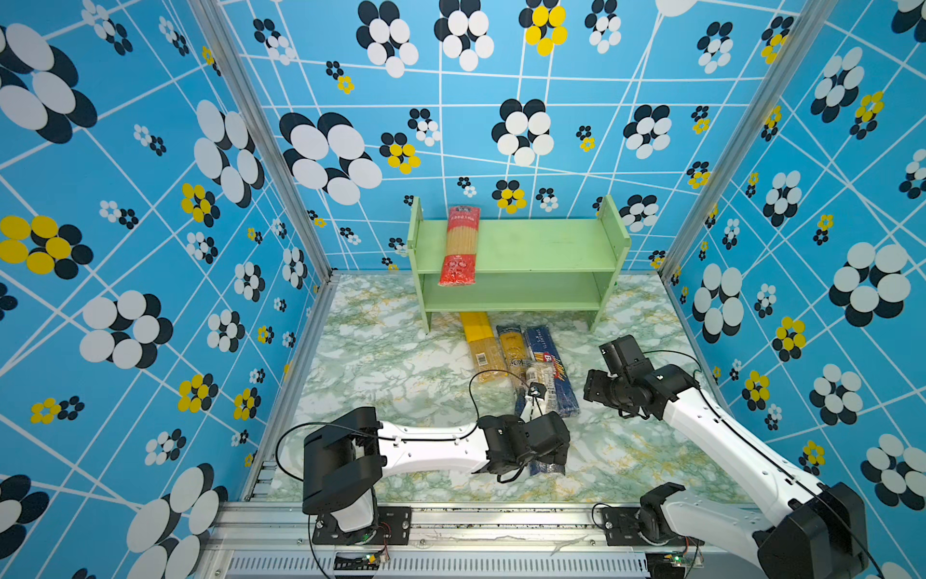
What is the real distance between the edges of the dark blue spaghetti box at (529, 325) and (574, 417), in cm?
28.0
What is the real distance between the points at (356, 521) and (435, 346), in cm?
50.4
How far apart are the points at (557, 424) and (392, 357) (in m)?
0.56
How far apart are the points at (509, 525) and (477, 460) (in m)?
0.35
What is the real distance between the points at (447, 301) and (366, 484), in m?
0.60
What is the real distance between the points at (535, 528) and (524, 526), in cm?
2.4
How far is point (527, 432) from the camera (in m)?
0.59
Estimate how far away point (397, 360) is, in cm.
101.3
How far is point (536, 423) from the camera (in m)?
0.60
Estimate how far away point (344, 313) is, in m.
1.12
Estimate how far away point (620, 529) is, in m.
0.74
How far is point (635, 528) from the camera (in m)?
0.74
